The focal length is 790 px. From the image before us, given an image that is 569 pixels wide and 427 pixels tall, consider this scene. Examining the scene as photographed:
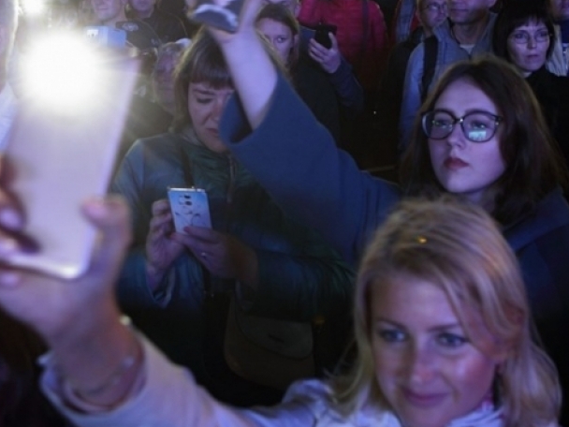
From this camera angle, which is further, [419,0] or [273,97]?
[419,0]

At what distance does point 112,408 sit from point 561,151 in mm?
3884

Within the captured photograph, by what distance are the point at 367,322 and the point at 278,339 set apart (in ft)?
4.58

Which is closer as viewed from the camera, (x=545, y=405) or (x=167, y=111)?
(x=545, y=405)

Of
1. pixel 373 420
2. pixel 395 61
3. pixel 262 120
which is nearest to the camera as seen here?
pixel 373 420

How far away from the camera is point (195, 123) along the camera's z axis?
10.6 feet

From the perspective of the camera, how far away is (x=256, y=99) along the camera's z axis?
2.09 meters

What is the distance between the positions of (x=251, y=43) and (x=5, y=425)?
3.61 feet

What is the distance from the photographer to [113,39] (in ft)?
12.1

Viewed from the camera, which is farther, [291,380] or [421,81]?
[421,81]

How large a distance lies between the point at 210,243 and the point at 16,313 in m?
1.75

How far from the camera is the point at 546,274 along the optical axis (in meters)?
2.52

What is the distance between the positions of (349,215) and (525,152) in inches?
26.2

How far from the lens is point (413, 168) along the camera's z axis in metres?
2.86

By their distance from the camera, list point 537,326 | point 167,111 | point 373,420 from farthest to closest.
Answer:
1. point 167,111
2. point 537,326
3. point 373,420

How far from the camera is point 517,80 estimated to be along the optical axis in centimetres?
267

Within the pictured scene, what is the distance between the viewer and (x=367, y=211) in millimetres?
2535

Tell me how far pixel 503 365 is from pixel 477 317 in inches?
7.0

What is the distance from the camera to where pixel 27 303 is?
104 cm

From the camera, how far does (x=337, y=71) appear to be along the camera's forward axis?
17.9 ft

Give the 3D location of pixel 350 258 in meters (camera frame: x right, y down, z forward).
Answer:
(0.22, 0.15, 2.62)

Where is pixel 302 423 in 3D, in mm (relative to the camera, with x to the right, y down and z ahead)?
(41, 474, 1813)

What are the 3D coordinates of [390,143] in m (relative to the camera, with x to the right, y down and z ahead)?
(1.08, -0.71, 7.93)
